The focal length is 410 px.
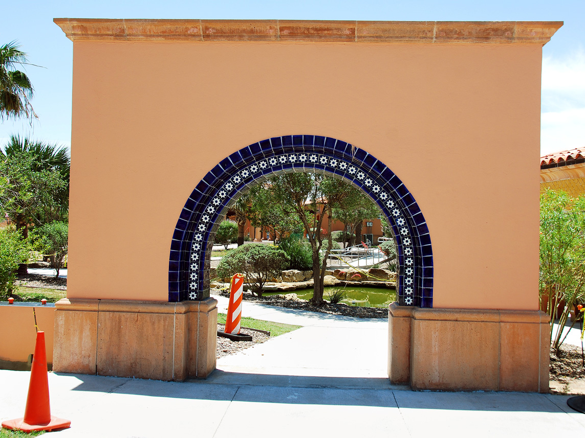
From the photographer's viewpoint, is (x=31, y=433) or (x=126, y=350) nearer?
(x=31, y=433)

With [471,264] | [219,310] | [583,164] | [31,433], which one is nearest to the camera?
[31,433]

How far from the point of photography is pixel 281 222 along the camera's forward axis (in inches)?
565

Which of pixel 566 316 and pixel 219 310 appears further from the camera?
pixel 219 310

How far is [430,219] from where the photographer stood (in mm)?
4615

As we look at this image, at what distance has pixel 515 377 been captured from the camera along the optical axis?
4.44 metres

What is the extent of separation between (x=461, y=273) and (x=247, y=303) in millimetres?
7787

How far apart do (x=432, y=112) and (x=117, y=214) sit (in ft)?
12.8

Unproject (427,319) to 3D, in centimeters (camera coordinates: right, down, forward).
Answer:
(152, 113, 452)

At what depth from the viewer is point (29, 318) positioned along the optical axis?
5.15 m

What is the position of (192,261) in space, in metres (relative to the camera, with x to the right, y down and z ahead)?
(-1.21, 0.51, 4.94)

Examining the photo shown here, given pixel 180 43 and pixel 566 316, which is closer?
pixel 180 43

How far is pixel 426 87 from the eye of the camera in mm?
4678

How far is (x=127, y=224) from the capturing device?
4.87m

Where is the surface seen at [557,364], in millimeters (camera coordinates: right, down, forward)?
(3610, 1990, 5451)

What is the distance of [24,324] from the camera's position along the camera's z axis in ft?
16.9

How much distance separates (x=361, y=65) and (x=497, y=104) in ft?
5.35

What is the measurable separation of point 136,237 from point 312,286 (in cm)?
1065

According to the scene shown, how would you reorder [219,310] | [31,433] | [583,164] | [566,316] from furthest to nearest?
1. [219,310]
2. [583,164]
3. [566,316]
4. [31,433]

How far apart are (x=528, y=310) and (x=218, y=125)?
4.14 meters

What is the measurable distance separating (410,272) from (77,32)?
4.86m

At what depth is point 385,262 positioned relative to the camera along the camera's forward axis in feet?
65.9

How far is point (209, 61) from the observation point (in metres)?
4.85
